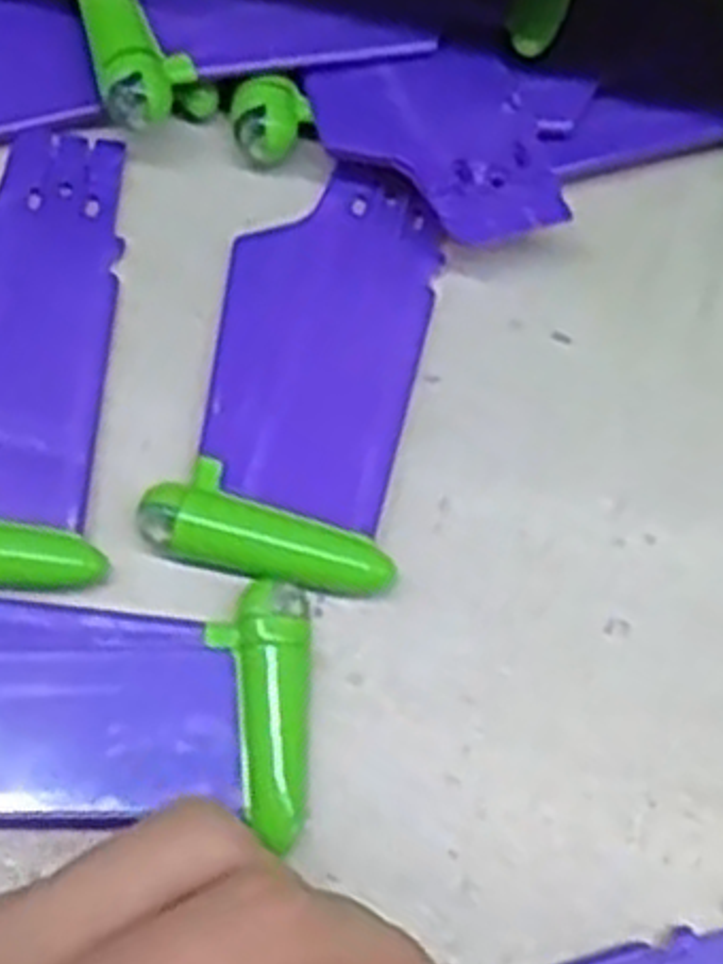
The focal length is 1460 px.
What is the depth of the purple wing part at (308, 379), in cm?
26.6
